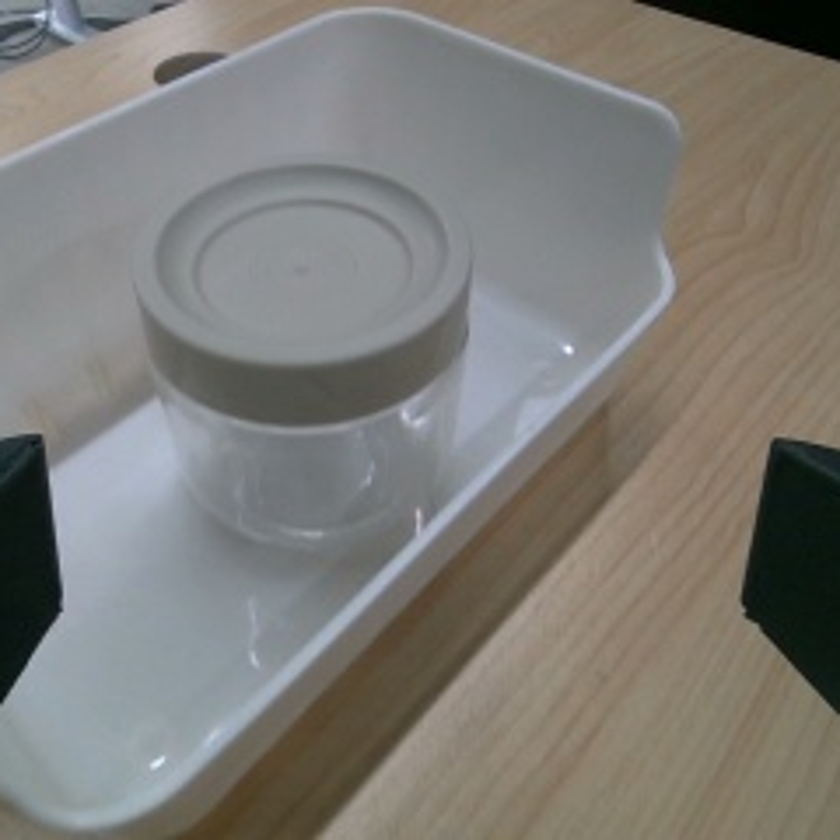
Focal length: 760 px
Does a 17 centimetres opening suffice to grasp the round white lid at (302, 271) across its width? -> Yes.
